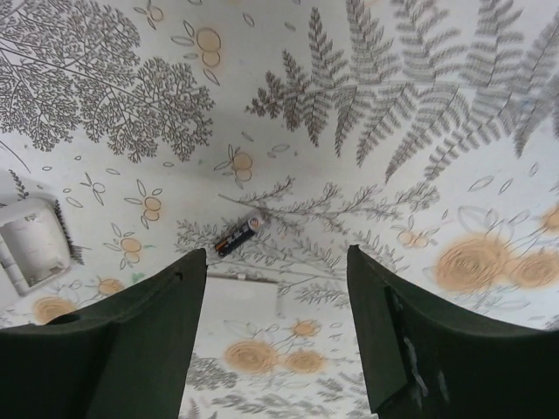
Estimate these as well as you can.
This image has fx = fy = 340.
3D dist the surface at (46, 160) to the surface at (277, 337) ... 188 millimetres.
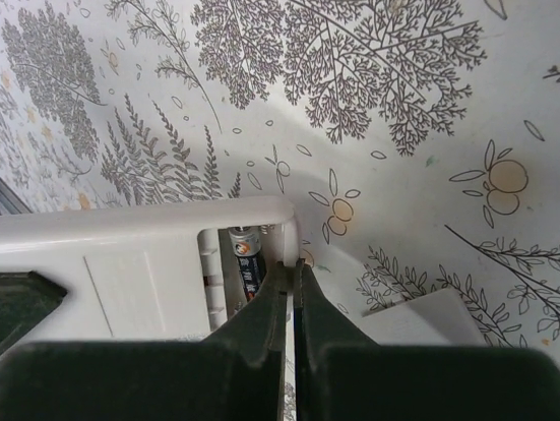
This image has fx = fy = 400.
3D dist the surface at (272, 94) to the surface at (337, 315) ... 96 millimetres.
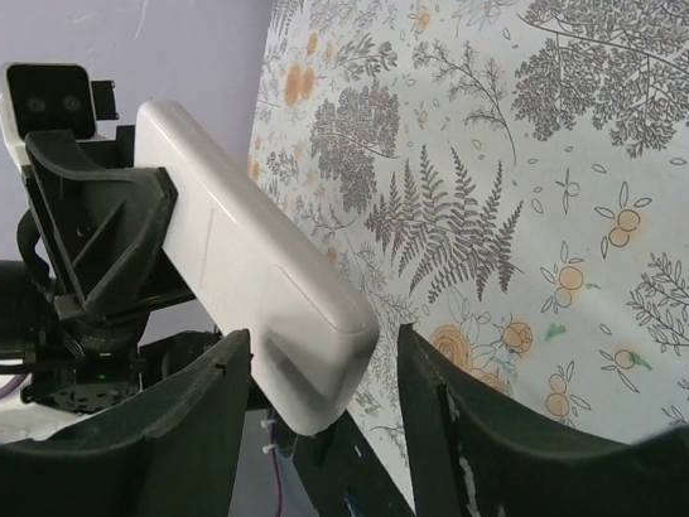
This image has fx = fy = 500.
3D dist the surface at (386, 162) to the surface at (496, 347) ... 167 millimetres.
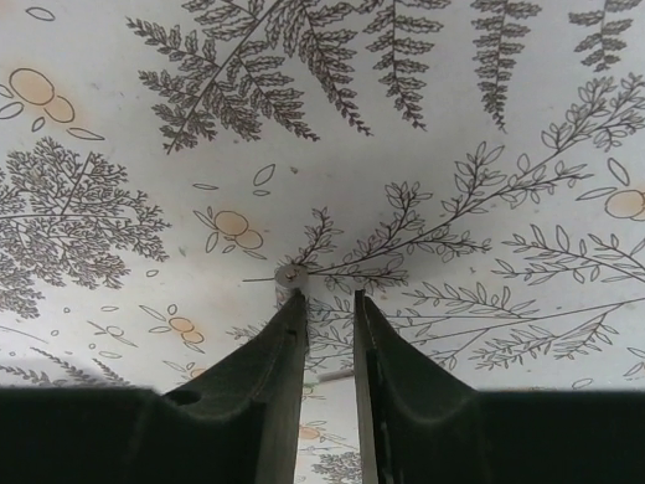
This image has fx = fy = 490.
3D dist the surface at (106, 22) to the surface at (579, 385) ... 187 millimetres.
